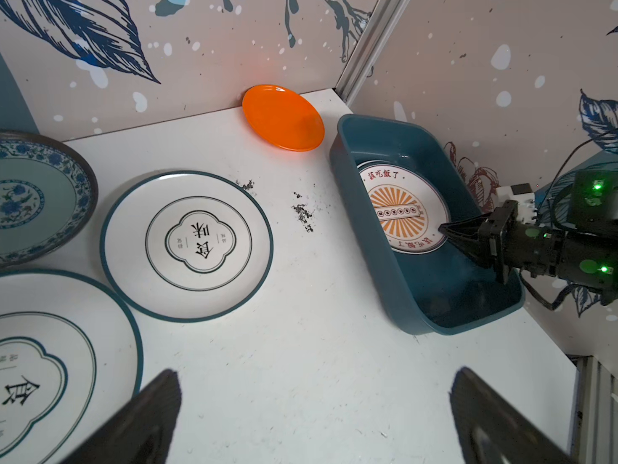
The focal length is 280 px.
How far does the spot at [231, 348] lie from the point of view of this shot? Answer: Approximately 30.7 cm
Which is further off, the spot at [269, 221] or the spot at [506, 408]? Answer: The spot at [269, 221]
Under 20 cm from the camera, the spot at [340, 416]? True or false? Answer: False
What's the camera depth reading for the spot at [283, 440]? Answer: Approximately 28.7 cm
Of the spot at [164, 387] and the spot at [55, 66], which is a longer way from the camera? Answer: The spot at [55, 66]
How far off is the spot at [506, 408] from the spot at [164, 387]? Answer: Approximately 9.6 cm
